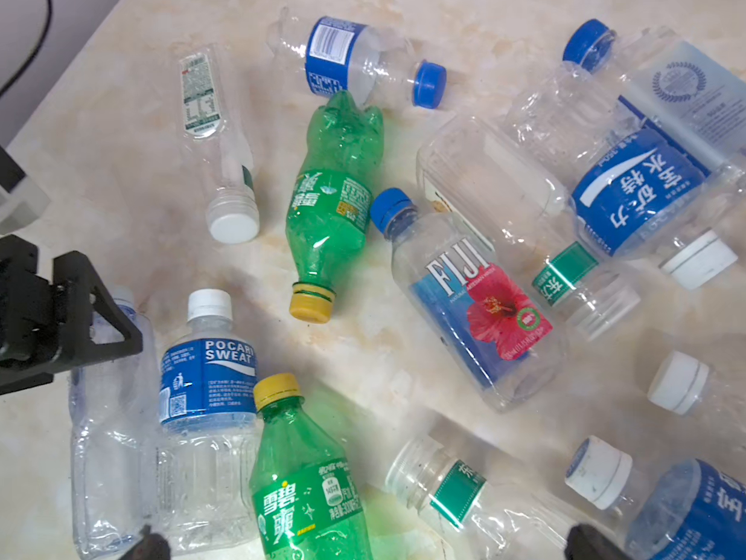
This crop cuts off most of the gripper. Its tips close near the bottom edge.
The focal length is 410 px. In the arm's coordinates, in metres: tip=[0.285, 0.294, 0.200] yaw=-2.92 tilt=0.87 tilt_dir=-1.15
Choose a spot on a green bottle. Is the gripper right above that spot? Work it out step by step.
Green bottle: at (318, 539)
Where the gripper would land: (423, 516)
Offset right in the image ≈ -0.055 m
Offset up in the image ≈ -0.010 m
Image right, in the arm's axes = (cos(yaw), sin(yaw)) = (cos(-2.92), sin(-2.92)) = (-0.976, -0.220)
Image up, in the arm's axes = (-sin(yaw), cos(yaw)) = (0.220, -0.976)
Move = offset right × image right + offset up × image up = -0.055 × (-0.976, -0.220) + (-0.010) × (0.220, -0.976) = (0.051, 0.022) m
New position = tip + move = (0.285, 0.294) + (0.051, 0.022) = (0.336, 0.316) m
Length of the move = √(0.051² + 0.022²) = 0.056 m
Lined up (within 0.02 m)? 0.056 ≥ 0.02, so no
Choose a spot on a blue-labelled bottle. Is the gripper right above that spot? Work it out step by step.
Blue-labelled bottle: at (207, 414)
Where the gripper would land: (423, 516)
Offset right in the image ≈ -0.128 m
Offset up in the image ≈ 0.054 m
Image right, in the arm's axes = (cos(yaw), sin(yaw)) = (cos(-2.92), sin(-2.92)) = (-0.976, -0.220)
Image up, in the arm's axes = (-sin(yaw), cos(yaw)) = (0.220, -0.976)
Move = offset right × image right + offset up × image up = -0.128 × (-0.976, -0.220) + 0.054 × (0.220, -0.976) = (0.137, -0.025) m
New position = tip + move = (0.285, 0.294) + (0.137, -0.025) = (0.422, 0.269) m
Length of the move = √(0.137² + (-0.025)²) = 0.139 m
Lined up (within 0.02 m)? 0.139 ≥ 0.02, so no
